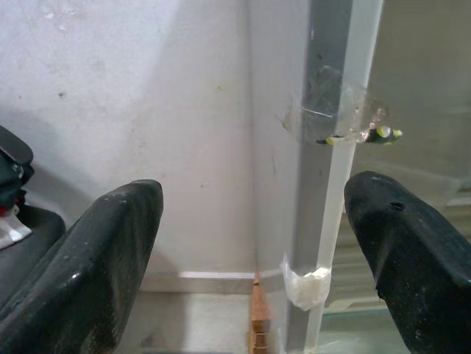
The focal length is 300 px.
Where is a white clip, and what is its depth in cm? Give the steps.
Pixel: (307, 283)
Opposite edges: (283, 279), (328, 292)
Size in the image = √((328 - 283)² + (292 - 279)²) = 47 px
Physical size ≈ 3.8 cm
Depth = focal length × physical size / size in the image = 300 × 3.8 / 47 = 24.3 cm
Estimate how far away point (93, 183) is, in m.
0.764
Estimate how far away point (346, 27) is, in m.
0.127
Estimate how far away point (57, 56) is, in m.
0.587
